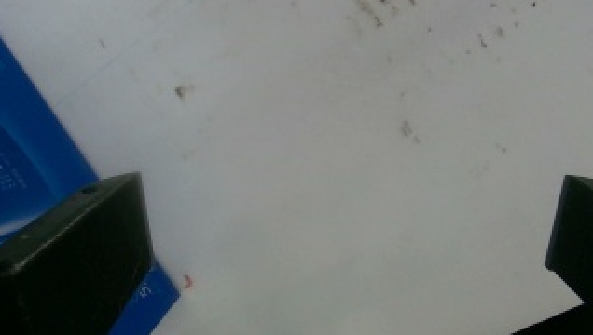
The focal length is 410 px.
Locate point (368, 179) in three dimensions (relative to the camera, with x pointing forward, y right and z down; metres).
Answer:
(0.259, 0.046, 0.008)

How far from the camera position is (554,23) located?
0.223 metres

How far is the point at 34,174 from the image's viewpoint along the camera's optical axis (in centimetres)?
23.7

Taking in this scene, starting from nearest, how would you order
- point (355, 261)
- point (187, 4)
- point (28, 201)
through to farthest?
point (28, 201)
point (187, 4)
point (355, 261)

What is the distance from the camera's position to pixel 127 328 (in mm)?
242

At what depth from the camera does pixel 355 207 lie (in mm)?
265

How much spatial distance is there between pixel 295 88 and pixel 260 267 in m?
0.126

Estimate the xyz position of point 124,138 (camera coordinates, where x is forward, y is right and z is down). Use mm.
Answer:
(275, -116, -19)

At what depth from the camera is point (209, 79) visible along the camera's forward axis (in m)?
0.258

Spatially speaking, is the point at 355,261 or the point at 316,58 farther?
the point at 355,261

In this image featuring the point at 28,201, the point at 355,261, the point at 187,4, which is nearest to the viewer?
the point at 28,201

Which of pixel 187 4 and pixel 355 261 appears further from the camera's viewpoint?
pixel 355 261

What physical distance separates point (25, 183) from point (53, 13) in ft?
0.367

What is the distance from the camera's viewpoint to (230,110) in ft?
0.856

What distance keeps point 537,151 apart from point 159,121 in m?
0.239

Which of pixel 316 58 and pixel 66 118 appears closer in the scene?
pixel 316 58

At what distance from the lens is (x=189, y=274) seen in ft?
0.965

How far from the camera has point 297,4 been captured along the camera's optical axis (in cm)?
24.0

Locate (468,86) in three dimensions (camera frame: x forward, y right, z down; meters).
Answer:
(0.237, 0.102, -0.048)

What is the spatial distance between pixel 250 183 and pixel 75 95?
0.130 m

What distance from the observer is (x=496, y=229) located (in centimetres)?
25.6

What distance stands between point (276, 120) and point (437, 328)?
0.182 metres
